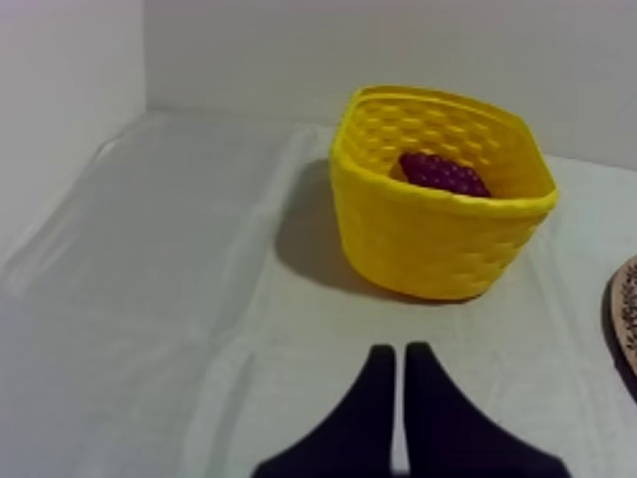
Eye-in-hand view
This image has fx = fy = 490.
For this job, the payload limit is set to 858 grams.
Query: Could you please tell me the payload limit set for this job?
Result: 858 grams
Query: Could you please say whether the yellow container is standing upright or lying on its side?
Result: The yellow container is standing upright.
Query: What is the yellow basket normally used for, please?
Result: It is normally used for holding or carrying small items.
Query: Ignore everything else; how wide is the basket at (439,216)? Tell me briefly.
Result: For the basket at (439,216), the width is 6.7 inches.
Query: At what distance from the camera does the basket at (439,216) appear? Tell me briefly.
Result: From the lens, the basket at (439,216) is about 14.0 inches away.
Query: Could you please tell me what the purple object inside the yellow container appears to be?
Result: A bunch of grapes
